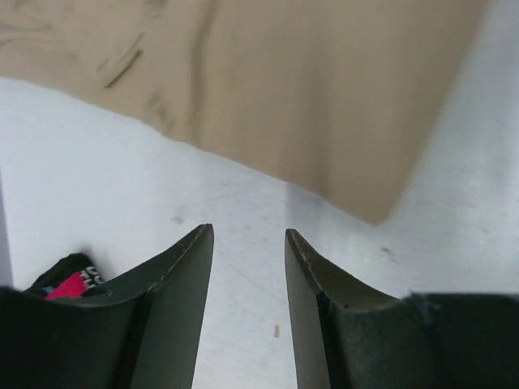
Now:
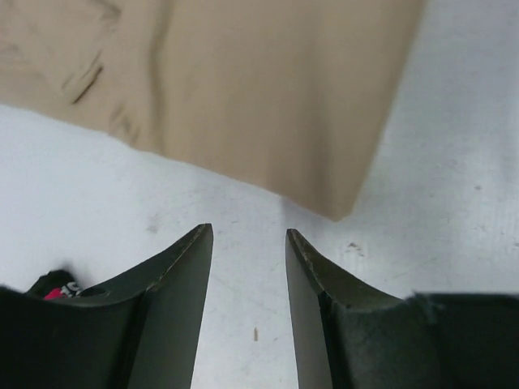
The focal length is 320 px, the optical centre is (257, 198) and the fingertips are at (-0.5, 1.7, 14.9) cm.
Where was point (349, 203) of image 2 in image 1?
[388, 209]
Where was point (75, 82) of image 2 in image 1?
[110, 65]
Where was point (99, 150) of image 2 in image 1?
[128, 136]
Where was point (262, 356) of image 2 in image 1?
[281, 353]
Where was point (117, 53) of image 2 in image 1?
[158, 39]
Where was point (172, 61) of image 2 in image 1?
[217, 53]
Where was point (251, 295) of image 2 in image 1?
[276, 292]
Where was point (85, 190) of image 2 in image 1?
[111, 175]
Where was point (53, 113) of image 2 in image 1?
[84, 96]
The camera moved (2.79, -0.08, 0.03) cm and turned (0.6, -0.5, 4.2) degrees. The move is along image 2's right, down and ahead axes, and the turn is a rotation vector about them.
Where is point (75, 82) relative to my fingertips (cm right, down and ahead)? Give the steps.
In image 1: (110, 65)
Lens distortion: small
Corrected for the turn = (110, 65) rotated by (-0.6, 0.5, -4.2) degrees = (105, 80)
Parallax in x = 105 - 75 = 30 px
Pixels from centre = 105 - 257 = -152 px
Depth = (focal length * move right - pixels from centre * move ahead) / parallax = (320 * 2.79 - (-152) * 0.03) / 30 = (892.8 - (-4.56)) / 30 = 897.36 / 30 = 29.9 cm
Right of the camera ~ -17.3 cm
Down from the camera ~ -11.0 cm
Offset = (right, down, depth) - fingertips = (-17.3, -11.0, 29.9) - (-0.5, 1.7, 14.9) = (-16.8, -12.7, 15.0) cm
Between the fingers? no
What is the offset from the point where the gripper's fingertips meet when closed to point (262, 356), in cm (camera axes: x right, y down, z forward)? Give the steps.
In image 1: (281, 353)
Lens distortion: small
Corrected for the turn = (281, 353) rotated by (-0.6, 0.5, -4.2) degrees = (295, 355)
Parallax in x = 295 - 262 = 33 px
Pixels from centre = 295 - 257 = 38 px
Depth = (focal length * move right - pixels from centre * move ahead) / parallax = (320 * 2.79 - 38 * 0.03) / 33 = (892.8 - 1.14) / 33 = 891.66 / 33 = 27.0 cm
Right of the camera ~ 0.4 cm
Down from the camera ~ 13.5 cm
Offset = (right, down, depth) - fingertips = (0.4, 13.5, 27.0) - (-0.5, 1.7, 14.9) = (0.9, 11.8, 12.1) cm
Between the fingers? no
